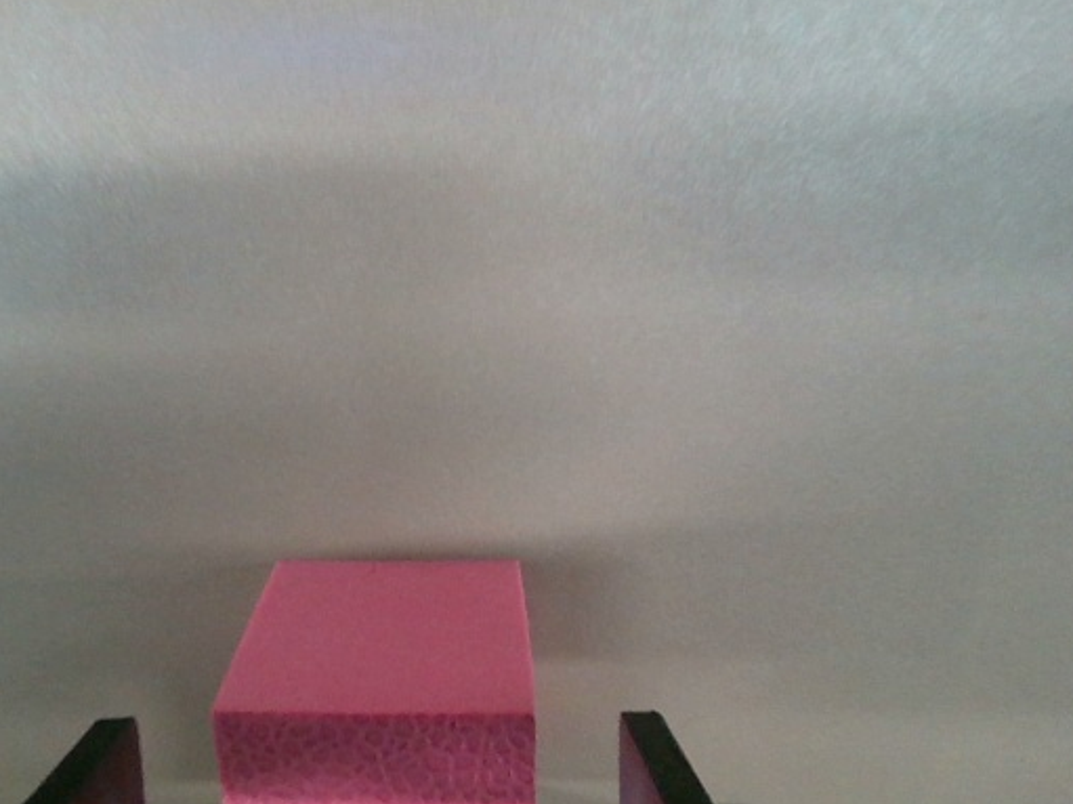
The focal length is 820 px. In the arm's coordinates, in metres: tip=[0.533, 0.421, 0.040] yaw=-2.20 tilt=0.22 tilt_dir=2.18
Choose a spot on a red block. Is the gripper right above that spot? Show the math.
Red block: pixel (374, 733)
Where the gripper would land: (384, 725)
Gap right in the picture ≈ 0.002 m
Gap up in the picture ≈ 0.015 m
Picture right, in the arm's axes = (cos(yaw), sin(yaw)) = (cos(-2.20), sin(-2.20)) = (-0.589, -0.808)
Picture up, in the arm's axes = (-sin(yaw), cos(yaw)) = (0.808, -0.589)
Move = gap right · picture right + gap up · picture up = 0.002 · (-0.589, -0.808) + 0.015 · (0.808, -0.589) = (0.011, -0.010) m
New position = tip + move = (0.533, 0.421) + (0.011, -0.010) = (0.544, 0.411) m
Length of the move = √(0.011² + (-0.010)²) = 0.015 m
Lined up (within 0.02 m)? 0.015 < 0.02, so yes
